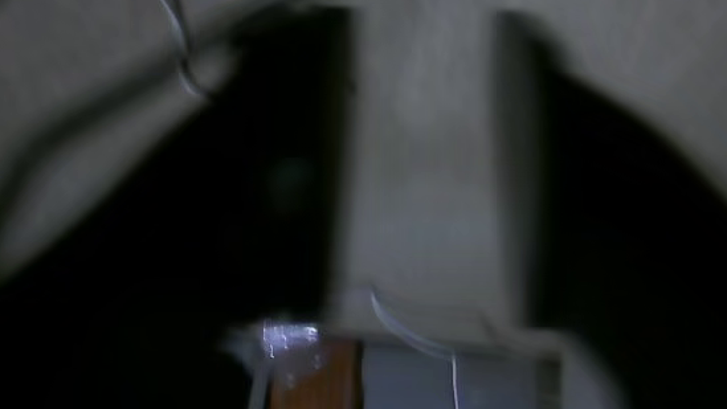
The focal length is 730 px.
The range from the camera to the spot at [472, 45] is 80.1 centimetres.
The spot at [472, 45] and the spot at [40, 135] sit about 59.1 centimetres from each other.
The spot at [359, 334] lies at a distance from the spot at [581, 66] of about 81.1 centimetres.
